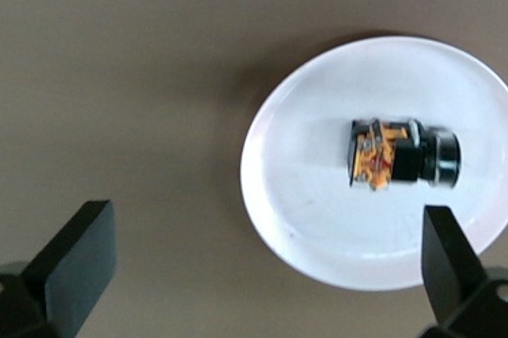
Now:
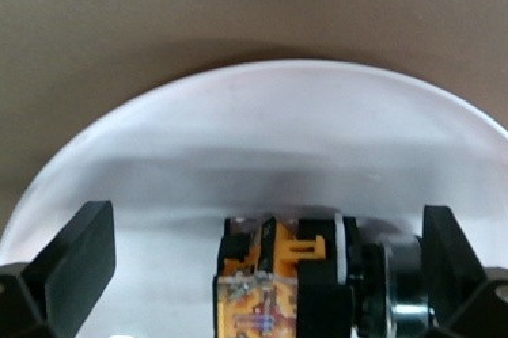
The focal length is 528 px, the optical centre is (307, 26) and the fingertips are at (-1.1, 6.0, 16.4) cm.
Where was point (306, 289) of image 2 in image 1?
[398, 149]
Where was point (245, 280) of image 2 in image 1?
[370, 142]
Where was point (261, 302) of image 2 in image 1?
[376, 154]
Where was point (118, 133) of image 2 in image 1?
[308, 72]
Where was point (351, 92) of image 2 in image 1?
[423, 55]
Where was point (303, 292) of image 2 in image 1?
[397, 150]
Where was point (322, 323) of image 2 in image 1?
[404, 169]
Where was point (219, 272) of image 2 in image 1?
[355, 140]
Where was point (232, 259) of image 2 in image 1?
[360, 135]
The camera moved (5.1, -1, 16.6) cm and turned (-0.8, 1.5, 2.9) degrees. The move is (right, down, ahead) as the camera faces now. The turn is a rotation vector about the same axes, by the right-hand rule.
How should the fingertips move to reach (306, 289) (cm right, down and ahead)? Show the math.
Match in image 1: (398, 149)
Lens distortion: small
Without the rotation = (398, 149) rotated by (0.8, -1.5, -2.9) degrees = (389, 136)
Shift in y = 136 − 289 = -153 px
Pixels from centre = 136 − 26 = 110 px
Depth = (focal length × move down − pixels from centre × move ahead) ÷ shift = (528 × (-1) − 110 × 16.6) ÷ (-153) = (-528 − 1826) ÷ (-153) = -2354 ÷ (-153) = 15.4 cm
Right of the camera = (x − centre x) × depth ÷ focal length = (306 − 307) × 15.4 ÷ 528 = 0.0 cm
Down from the camera = (y − centre y) × depth ÷ focal length = (289 − 26) × 15.4 ÷ 528 = 7.7 cm
From the fingertips = (right, down, depth) − fingertips = (0.0, 7.7, 15.4) − (-1.1, 6.0, 16.4) = (1.1, 1.7, -1.0) cm
Between the fingers? maybe
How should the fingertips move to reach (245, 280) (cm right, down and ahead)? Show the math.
Match in image 1: (370, 142)
Lens distortion: small
Without the rotation = (370, 142) rotated by (0.8, -1.5, -2.9) degrees = (361, 131)
Shift in y = 131 − 280 = -149 px
Pixels from centre = 131 − 26 = 105 px
Depth = (focal length × move down − pixels from centre × move ahead) ÷ shift = (528 × (-1) − 105 × 16.6) ÷ (-149) = (-528 − 1743) ÷ (-149) = -2271 ÷ (-149) = 15.2 cm
Right of the camera = (x − centre x) × depth ÷ focal length = (245 − 307) × 15.2 ÷ 528 = -1.8 cm
Down from the camera = (y − centre y) × depth ÷ focal length = (280 − 26) × 15.2 ÷ 528 = 7.3 cm
From the fingertips = (right, down, depth) − fingertips = (-1.8, 7.3, 15.2) − (-1.1, 6.0, 16.4) = (-0.7, 1.3, -1.2) cm
Between the fingers? maybe
